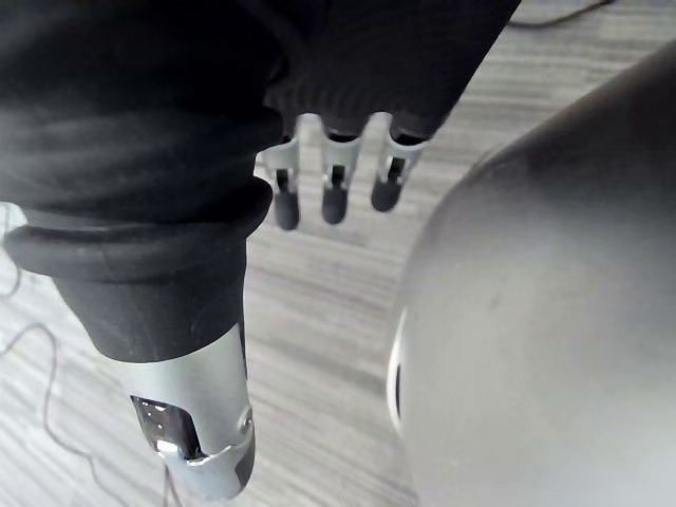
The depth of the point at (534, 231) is 146 mm.
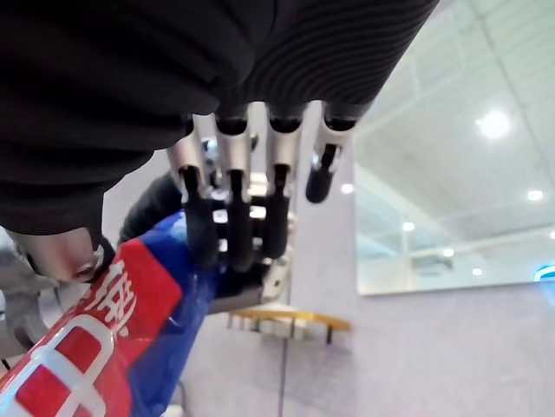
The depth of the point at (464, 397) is 347 mm.
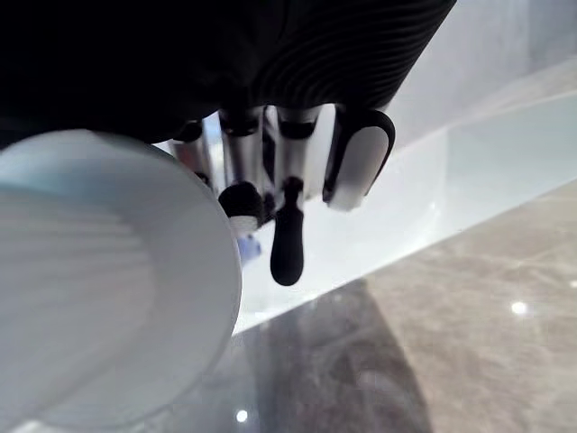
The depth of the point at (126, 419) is 61 mm.
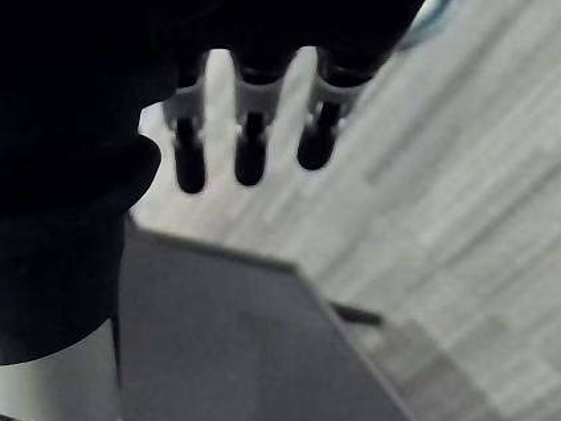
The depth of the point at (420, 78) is 722 mm.
